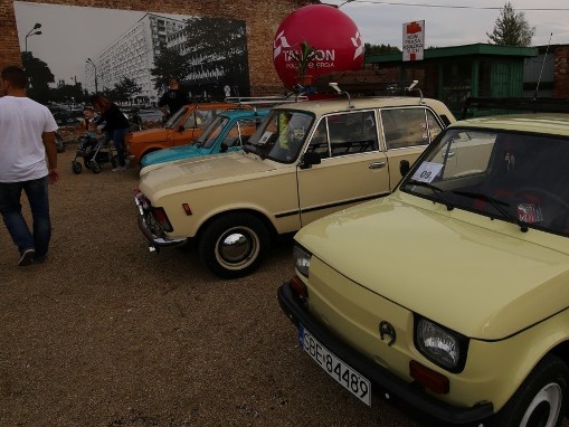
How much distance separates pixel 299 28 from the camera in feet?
29.7

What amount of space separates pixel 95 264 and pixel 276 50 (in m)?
6.14

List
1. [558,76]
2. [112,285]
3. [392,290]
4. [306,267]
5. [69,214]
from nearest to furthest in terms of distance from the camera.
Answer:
[392,290]
[306,267]
[112,285]
[69,214]
[558,76]

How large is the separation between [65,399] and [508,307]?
2881 mm

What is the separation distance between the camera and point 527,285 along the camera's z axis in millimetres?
1929

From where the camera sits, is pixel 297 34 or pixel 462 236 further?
pixel 297 34

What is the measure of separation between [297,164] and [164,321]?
1.92 meters

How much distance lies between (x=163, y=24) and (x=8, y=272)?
12415 millimetres

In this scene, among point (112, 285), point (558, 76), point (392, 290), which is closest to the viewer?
point (392, 290)

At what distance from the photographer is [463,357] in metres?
1.86

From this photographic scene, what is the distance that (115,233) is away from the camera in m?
6.68

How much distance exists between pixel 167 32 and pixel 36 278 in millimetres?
12606

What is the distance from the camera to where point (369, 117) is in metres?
4.94

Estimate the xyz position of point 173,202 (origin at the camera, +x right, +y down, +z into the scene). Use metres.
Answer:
(-1.01, -0.12, 4.39)

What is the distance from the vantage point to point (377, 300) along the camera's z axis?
86.1 inches

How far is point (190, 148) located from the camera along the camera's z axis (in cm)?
771

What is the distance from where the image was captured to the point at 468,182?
2.91 m

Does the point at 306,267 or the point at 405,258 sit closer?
the point at 405,258

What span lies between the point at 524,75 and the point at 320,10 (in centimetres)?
930

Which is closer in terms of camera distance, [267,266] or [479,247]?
[479,247]

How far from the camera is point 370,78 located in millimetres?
15397

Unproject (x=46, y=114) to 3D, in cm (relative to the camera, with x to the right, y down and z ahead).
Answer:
(-246, -106, 504)

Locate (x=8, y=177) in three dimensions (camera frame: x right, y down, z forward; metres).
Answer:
(-2.75, -0.40, 4.98)
